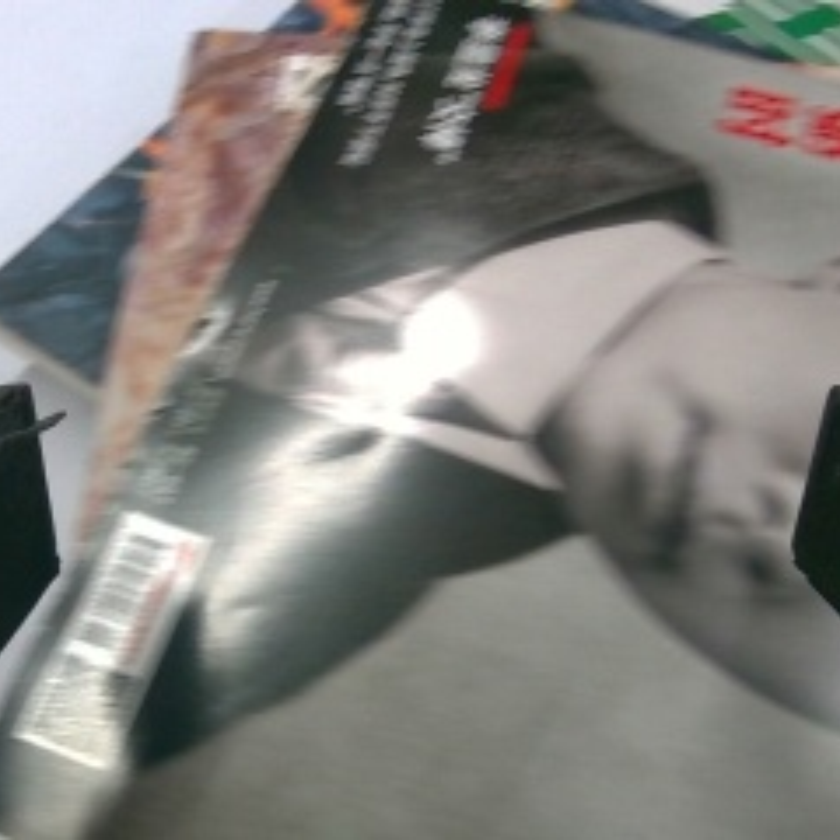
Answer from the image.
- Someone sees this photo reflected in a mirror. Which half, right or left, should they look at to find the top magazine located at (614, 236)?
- left
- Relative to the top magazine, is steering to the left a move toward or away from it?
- away from
